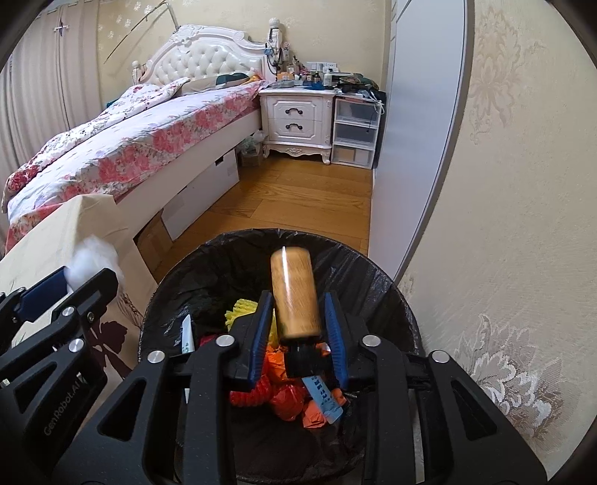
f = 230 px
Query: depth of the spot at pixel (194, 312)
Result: 23.2 cm.
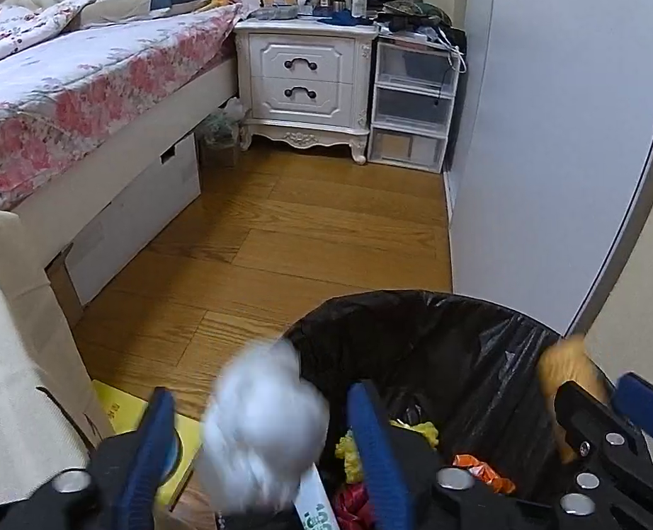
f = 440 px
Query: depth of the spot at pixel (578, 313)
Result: 41.2 cm.
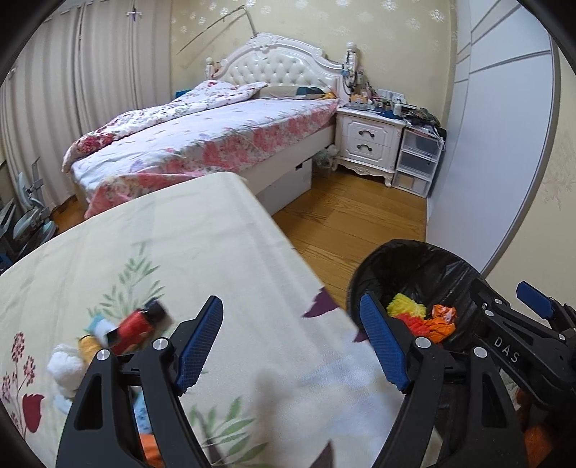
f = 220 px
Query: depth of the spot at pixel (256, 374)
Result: 13.5 cm.
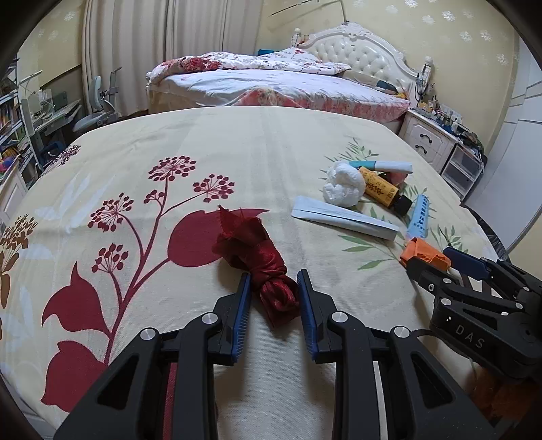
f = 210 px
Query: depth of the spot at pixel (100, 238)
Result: 13.3 cm.
